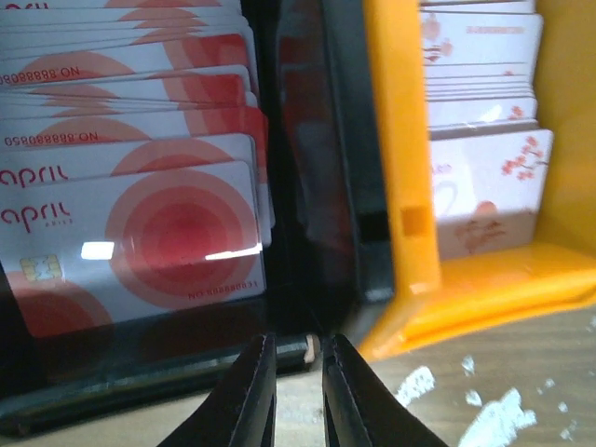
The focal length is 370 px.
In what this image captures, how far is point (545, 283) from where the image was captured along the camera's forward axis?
135 millimetres

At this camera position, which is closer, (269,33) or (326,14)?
(326,14)

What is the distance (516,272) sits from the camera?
14.3cm

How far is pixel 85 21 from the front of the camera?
118 millimetres

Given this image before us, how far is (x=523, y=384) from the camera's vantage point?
0.19 metres

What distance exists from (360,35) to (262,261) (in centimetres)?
8.6

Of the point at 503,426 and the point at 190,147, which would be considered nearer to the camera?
the point at 190,147

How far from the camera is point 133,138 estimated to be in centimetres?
12.3

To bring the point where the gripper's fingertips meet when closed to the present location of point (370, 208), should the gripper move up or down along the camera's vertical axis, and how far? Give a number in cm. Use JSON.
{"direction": "up", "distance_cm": 3.8}

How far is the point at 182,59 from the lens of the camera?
124 mm

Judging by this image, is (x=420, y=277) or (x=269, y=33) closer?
(x=420, y=277)

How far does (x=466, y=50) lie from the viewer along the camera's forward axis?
14.5 centimetres

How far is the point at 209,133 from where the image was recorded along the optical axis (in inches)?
5.01

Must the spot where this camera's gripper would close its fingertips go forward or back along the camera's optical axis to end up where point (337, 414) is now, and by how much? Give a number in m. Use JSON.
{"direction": "back", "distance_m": 0.038}

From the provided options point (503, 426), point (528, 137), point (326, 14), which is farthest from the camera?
point (503, 426)

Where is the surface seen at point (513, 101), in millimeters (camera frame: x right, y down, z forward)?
(92, -53, 153)

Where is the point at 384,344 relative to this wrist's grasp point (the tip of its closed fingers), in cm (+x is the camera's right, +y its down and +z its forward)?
(2.7, 0.3, 2.0)

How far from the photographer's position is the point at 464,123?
0.15m

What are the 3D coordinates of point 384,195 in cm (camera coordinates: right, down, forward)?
(1.9, -0.7, 8.1)

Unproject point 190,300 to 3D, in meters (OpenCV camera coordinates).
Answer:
(-0.039, 0.027, 0.135)

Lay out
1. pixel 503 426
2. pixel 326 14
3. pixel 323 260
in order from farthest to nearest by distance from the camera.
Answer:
pixel 503 426, pixel 323 260, pixel 326 14

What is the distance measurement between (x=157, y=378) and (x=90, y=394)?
19 mm

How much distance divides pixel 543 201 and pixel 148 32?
178mm

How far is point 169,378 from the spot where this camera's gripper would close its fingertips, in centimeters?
4.3

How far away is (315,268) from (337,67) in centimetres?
6.1

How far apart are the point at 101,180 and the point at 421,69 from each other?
4.10 inches

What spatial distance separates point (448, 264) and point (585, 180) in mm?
64
